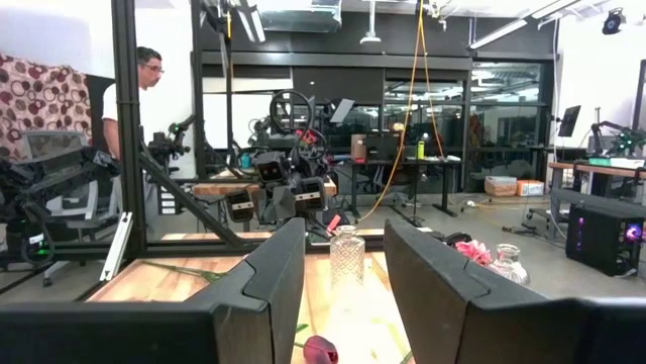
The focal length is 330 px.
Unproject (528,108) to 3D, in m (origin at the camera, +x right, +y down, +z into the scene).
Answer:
(3.168, -1.066, 4.980)

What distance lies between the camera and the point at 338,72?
478.2 cm

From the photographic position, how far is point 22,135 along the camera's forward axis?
2.328m

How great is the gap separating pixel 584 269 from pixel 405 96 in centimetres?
313.0

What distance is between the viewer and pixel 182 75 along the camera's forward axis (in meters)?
2.929

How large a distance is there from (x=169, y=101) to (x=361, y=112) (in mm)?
2788

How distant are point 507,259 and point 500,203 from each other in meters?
5.015

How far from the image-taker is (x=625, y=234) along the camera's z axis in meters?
2.609

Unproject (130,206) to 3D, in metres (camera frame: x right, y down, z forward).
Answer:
(-0.411, 0.061, 0.704)

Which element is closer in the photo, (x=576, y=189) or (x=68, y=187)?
(x=68, y=187)

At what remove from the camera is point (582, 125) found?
3791 millimetres

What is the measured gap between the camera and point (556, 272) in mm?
2639

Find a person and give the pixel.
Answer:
[146, 70]

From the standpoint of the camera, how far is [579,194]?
10.386 feet

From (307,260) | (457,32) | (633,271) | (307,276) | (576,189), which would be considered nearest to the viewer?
(307,276)

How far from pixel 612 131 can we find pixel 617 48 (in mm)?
1403

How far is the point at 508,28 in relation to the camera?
471.6cm

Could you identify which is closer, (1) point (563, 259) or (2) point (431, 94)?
(1) point (563, 259)
